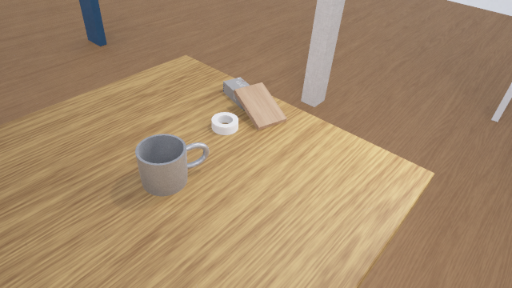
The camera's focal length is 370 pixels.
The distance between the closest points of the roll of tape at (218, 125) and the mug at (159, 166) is 10 cm.
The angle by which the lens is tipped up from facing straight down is 52 degrees.
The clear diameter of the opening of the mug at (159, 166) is 7 cm.
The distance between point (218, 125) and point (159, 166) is 20 cm.
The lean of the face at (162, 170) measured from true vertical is 0 degrees.
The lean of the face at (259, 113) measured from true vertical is 70 degrees.
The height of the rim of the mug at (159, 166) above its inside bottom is 6 cm.
